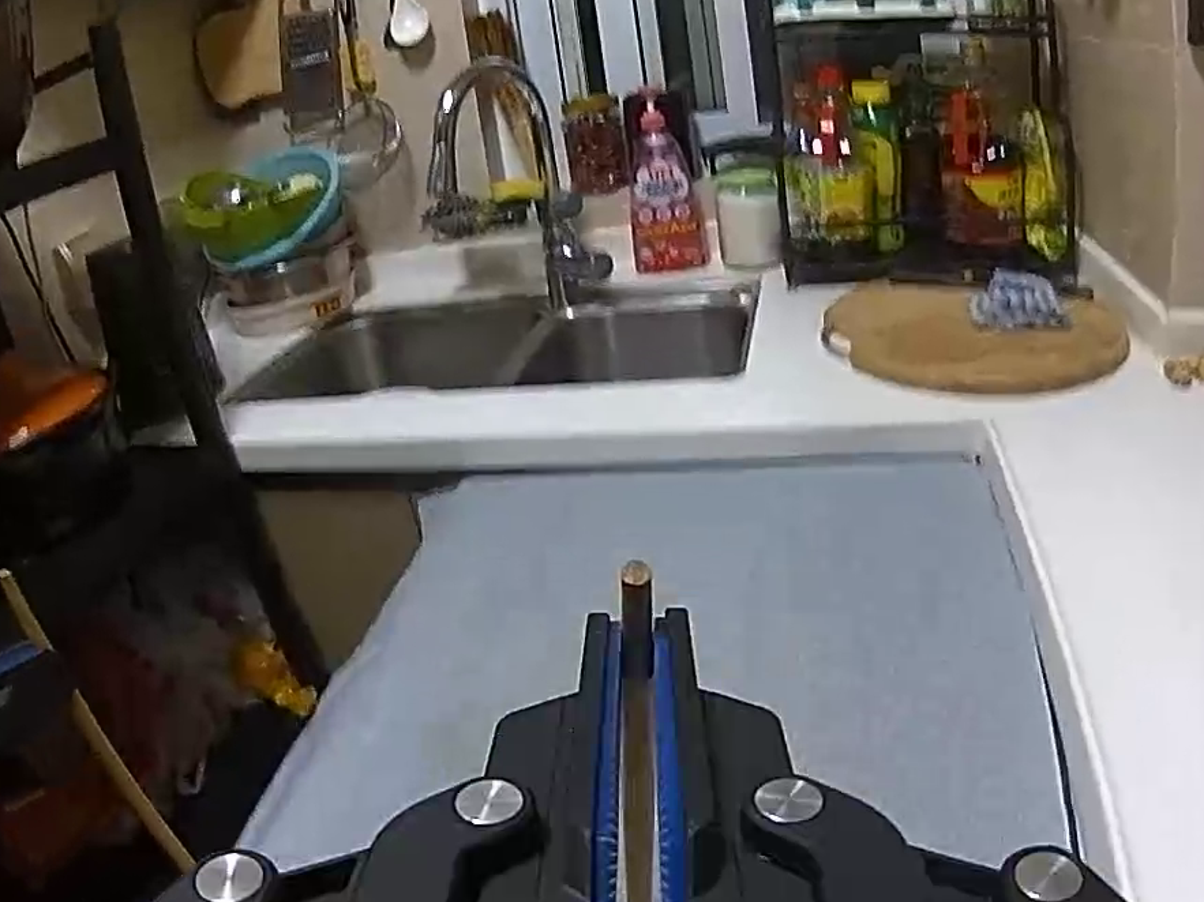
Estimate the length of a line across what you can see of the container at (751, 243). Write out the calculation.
True size ≈ 16.1 cm
Edges: (744, 161), (752, 268)
Size in pixels = √((752 − 744)² + (268 − 161)²) = 107 px
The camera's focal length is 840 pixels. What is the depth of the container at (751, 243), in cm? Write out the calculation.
Depth = focal length × true size ÷ size in pixels = 840 × 16.1 ÷ 107 = 126.4 cm
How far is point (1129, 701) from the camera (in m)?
0.39
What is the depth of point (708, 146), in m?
1.26
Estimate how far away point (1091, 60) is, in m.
0.84
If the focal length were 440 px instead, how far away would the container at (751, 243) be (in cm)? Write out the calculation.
Depth = focal length × true size ÷ size in pixels = 440 × 16.1 ÷ 107 = 66.2 cm
